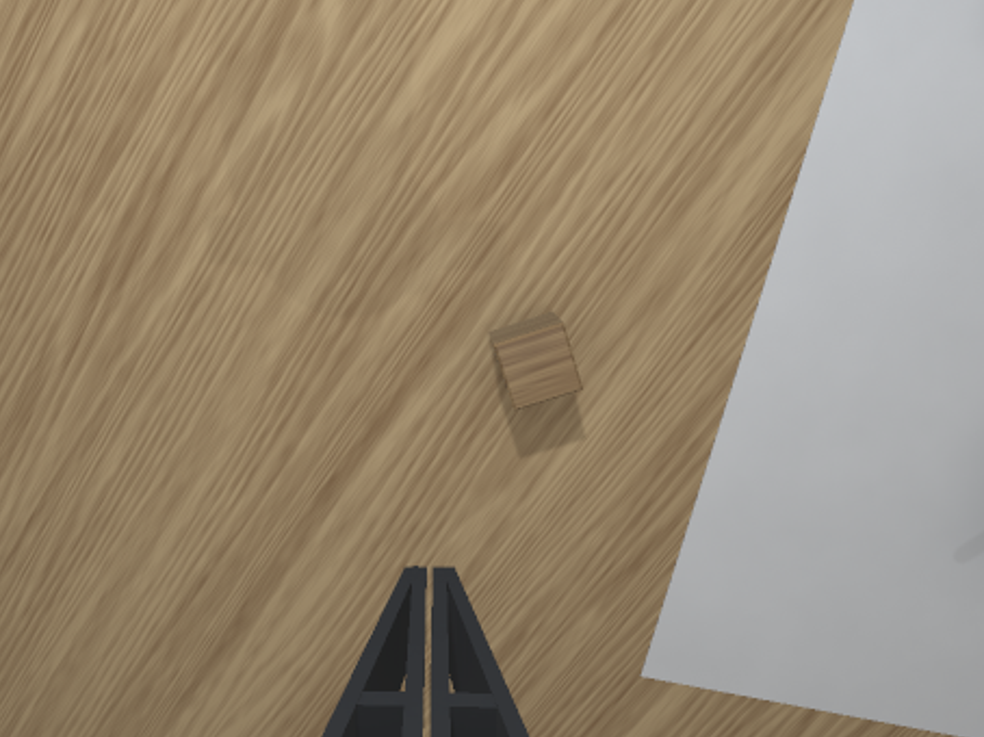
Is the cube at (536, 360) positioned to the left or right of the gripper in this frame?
Right
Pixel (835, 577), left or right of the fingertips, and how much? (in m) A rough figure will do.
0.22 metres right
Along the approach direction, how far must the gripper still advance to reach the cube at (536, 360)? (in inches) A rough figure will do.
8 inches
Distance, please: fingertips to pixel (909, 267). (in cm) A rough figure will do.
33 centimetres
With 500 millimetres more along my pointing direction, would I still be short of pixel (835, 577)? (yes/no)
No
